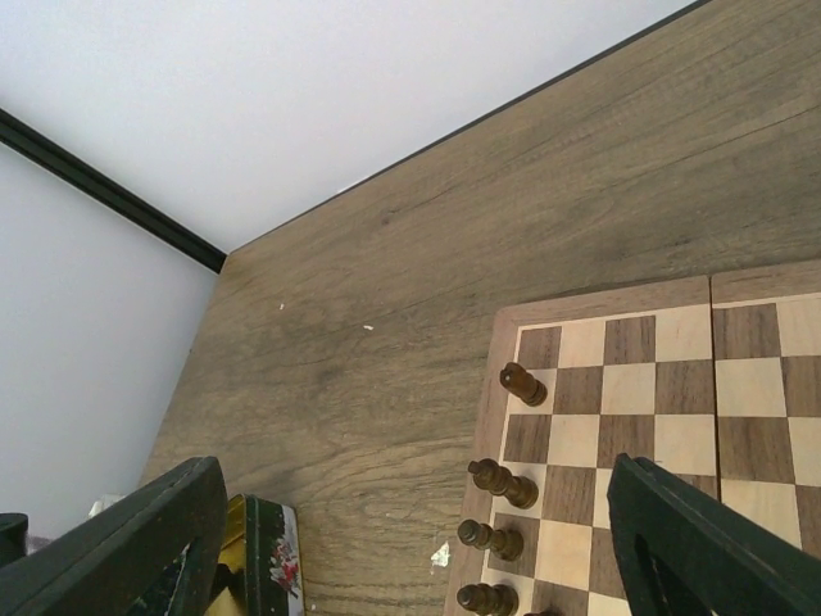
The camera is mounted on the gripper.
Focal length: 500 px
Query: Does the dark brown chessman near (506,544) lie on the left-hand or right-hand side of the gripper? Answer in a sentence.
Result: To center on the dark brown chessman near (506,544), the arm must translate right.
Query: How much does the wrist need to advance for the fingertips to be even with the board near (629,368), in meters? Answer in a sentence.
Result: The along-axis distance from the fingertips to the board near (629,368) works out to 0.18 m.
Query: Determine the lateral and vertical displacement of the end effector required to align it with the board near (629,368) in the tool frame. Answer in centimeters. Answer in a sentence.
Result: The sideways and vertical offset from the gripper's axis to the board near (629,368) is 13 cm to the right and 8 cm down.
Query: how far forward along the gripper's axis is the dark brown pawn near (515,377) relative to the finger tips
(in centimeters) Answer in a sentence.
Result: Only counting the approach direction, the dark brown pawn near (515,377) is forward of the fingertip plane by 18 cm.
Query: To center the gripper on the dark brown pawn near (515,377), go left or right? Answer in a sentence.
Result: From the hand's current position, the dark brown pawn near (515,377) is to the right.
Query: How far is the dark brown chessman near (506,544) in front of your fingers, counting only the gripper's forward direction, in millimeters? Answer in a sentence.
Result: The axial distance from the jaws to the dark brown chessman near (506,544) is 121 mm.
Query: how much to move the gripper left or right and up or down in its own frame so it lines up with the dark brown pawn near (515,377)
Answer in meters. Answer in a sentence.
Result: In the gripper's own frame, pointing the fingers straight at the dark brown pawn near (515,377) calls for a shift of 0.06 m to the right and 0.09 m down.
